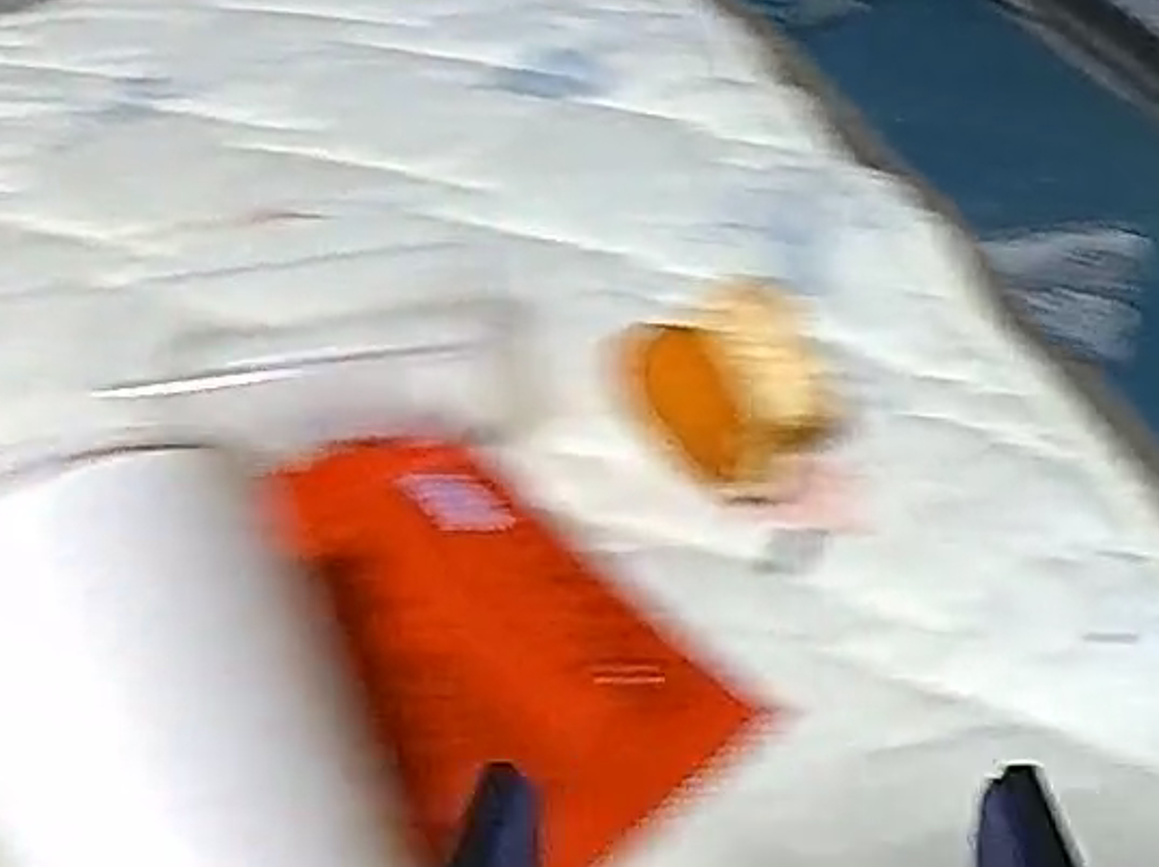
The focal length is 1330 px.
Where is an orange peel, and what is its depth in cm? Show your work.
Location: (728, 389)
Opposite edges: (691, 308), (775, 493)
Apparent span = √((775 − 691)² + (493 − 308)²) = 203 px
Actual span ≈ 4.4 cm
Depth = focal length × actual span / apparent span = 1330 × 4.4 / 203 = 28.8 cm
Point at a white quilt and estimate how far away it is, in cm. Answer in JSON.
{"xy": [102, 208], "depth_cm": 35.7}
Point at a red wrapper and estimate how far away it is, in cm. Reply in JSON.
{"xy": [516, 641], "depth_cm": 23.2}
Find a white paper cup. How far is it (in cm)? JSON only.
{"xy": [124, 706], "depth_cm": 15.9}
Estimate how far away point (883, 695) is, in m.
0.248
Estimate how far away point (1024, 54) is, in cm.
119.7
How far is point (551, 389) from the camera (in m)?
0.307
